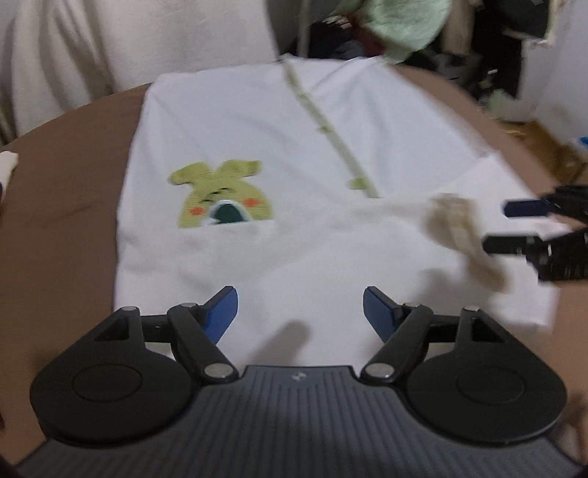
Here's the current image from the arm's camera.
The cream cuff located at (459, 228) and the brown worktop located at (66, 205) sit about 0.503 meters from each other.
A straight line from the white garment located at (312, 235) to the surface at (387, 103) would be 0.357 meters long.
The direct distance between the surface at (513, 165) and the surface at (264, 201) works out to 0.500 meters.
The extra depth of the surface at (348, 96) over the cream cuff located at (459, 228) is 0.172 meters.
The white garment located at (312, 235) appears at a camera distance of 0.270 meters.
